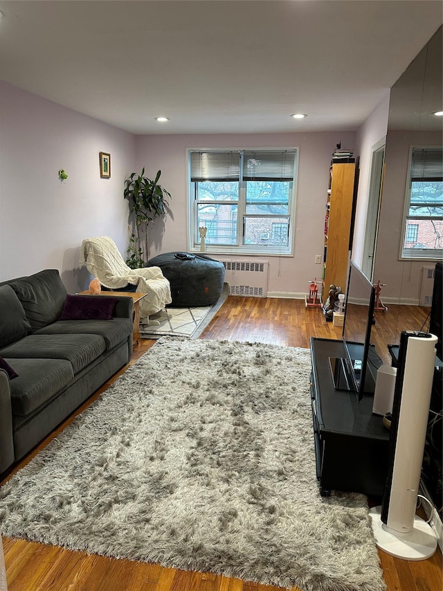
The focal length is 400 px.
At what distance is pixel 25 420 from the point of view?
7.00 feet

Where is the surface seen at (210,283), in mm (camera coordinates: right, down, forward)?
(-147, -171, 5469)

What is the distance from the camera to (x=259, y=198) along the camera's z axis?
6.14m

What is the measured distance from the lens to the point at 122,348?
334 centimetres

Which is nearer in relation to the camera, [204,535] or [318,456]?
[204,535]

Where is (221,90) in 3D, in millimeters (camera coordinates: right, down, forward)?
(-3, -1796, 3488)

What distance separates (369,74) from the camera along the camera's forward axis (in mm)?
2971

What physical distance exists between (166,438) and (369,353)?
4.24 ft

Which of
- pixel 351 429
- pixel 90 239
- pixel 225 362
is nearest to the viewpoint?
pixel 351 429

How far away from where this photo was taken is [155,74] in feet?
10.0

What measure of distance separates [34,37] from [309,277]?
15.2 ft

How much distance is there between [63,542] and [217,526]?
25.4 inches

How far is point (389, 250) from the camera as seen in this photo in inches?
92.3

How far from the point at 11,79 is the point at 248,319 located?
11.2ft

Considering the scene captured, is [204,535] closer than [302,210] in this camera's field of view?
Yes

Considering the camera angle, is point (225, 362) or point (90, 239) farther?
point (90, 239)

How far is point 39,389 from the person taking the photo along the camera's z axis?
2.15 meters

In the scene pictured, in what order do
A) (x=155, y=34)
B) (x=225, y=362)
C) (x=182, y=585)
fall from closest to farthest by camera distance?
(x=182, y=585) < (x=155, y=34) < (x=225, y=362)

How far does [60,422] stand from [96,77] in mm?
2640

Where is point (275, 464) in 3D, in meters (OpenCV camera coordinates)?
(0.29, 0.91, 2.15)

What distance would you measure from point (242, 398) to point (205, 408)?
30 centimetres

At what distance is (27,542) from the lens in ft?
5.44

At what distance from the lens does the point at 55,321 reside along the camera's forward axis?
3301mm
